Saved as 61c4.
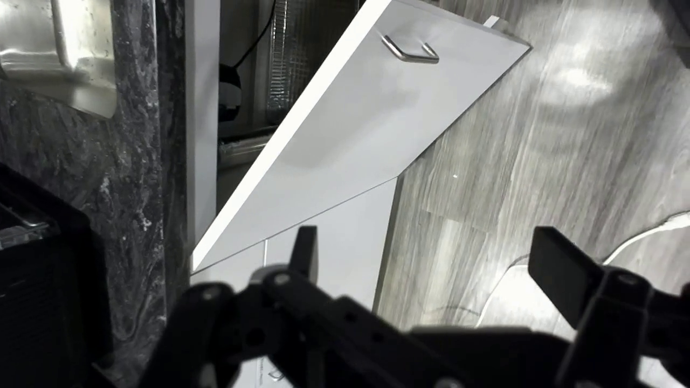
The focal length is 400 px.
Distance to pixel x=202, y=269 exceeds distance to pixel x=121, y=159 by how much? 7.9 cm.
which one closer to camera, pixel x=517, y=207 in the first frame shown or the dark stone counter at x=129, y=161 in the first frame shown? The dark stone counter at x=129, y=161 in the first frame shown.
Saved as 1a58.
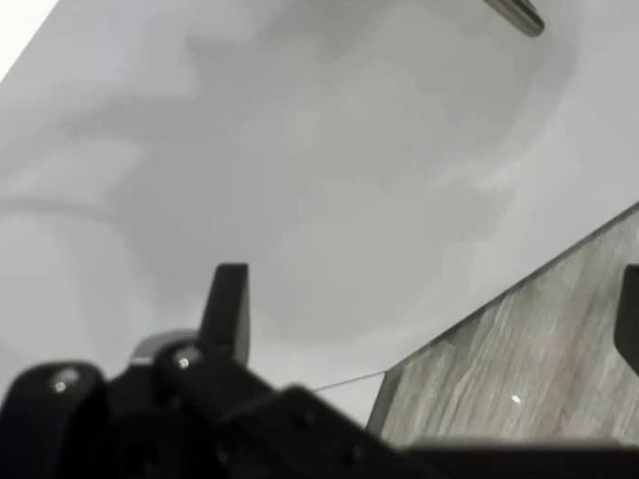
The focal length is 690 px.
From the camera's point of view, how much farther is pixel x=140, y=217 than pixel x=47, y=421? 16.2 cm.
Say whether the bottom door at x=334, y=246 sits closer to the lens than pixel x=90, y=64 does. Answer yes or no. No.
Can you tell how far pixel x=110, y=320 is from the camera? 32.9 cm.
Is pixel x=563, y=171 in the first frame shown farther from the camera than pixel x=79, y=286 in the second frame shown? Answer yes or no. Yes.
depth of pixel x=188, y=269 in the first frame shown 57.6 cm.
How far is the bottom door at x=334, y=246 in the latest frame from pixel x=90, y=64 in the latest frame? 23.5 cm.
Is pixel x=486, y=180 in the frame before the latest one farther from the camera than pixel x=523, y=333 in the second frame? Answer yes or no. Yes.
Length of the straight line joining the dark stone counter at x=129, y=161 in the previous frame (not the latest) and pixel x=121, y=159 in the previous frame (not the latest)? 1.8 cm.
